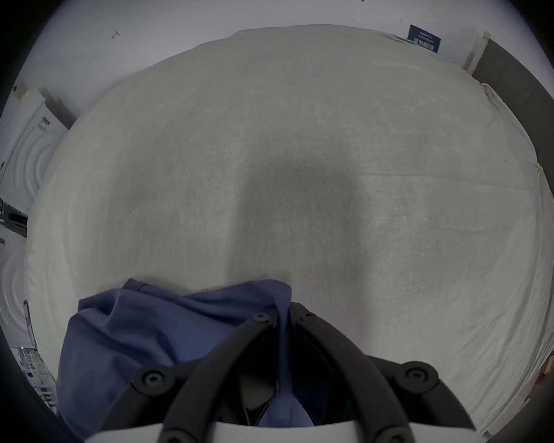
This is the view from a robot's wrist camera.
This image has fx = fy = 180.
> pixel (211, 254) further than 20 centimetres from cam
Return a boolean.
False
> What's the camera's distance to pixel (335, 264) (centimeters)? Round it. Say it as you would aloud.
Eleven centimetres
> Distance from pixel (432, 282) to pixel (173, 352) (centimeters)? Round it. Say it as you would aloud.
Twenty-one centimetres
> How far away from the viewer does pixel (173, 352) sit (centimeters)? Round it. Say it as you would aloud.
Ten centimetres
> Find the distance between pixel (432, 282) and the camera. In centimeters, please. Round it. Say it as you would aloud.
Ten centimetres
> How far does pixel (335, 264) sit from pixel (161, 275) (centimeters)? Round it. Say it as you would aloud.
Thirteen centimetres
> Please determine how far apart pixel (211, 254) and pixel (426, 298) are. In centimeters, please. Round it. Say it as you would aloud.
Seventeen centimetres
